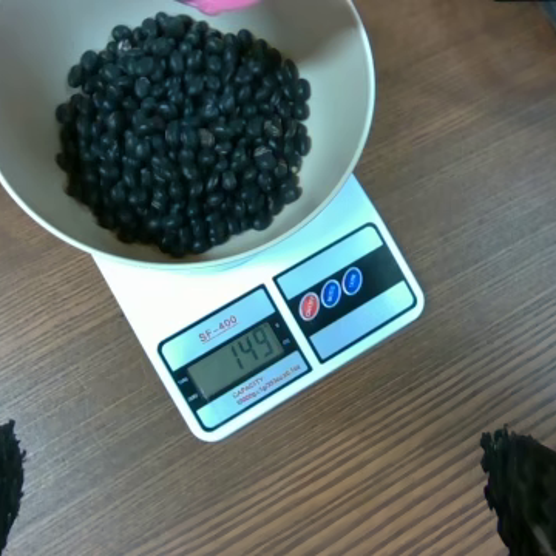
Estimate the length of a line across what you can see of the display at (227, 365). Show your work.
Real size ≈ 5.0 cm
Edges: (196, 384), (276, 337)
Size in pixels = √((276 − 196)² + (384 − 337)²) = 93 px
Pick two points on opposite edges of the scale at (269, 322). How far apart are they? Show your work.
Real size ≈ 15.1 cm
Edges: (149, 355), (383, 224)
Size in pixels = √((383 − 149)² + (355 − 224)²) = 268 px
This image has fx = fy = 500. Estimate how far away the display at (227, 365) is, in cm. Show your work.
Distance from the camera = focal length × real size / size in pixels = 500 × 5.0 / 93 = 26.9 cm
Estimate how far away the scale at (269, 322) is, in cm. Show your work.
Distance from the camera = focal length × real size / size in pixels = 500 × 15.1 / 268 = 28.2 cm
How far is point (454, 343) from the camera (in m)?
0.30
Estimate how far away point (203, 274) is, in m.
0.28
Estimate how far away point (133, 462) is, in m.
0.28
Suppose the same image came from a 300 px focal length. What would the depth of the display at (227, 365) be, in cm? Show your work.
Distance from the camera = focal length × real size / size in pixels = 300 × 5.0 / 93 = 16.1 cm
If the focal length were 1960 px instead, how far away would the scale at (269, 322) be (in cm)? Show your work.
Distance from the camera = focal length × real size / size in pixels = 1960 × 15.1 / 268 = 110.4 cm
